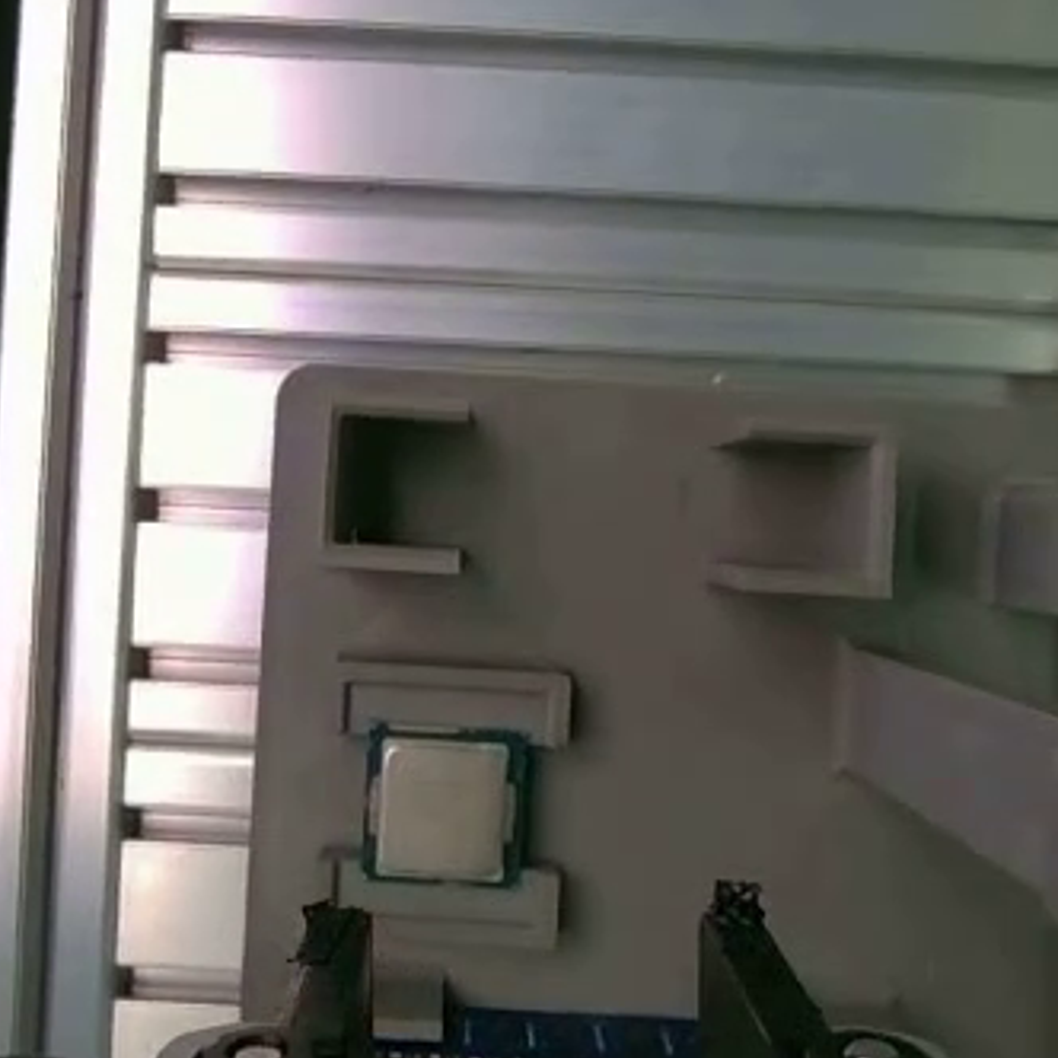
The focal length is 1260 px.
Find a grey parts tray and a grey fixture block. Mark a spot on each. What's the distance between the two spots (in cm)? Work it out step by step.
Grey parts tray: at (801, 645), depth: about 30.9 cm
Grey fixture block: at (524, 702), depth: about 29.8 cm
Offset across the image: about 7.0 cm
Depth offset = 30.9 - 29.8 = 1.1 cm
Distance = sqrt(offset across the image^2 + depth offset^2) = sqrt(7.0^2 + 1.1^2) = 7.1 cm
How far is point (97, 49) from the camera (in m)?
0.324
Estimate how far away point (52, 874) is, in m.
0.313
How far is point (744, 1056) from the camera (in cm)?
12.1
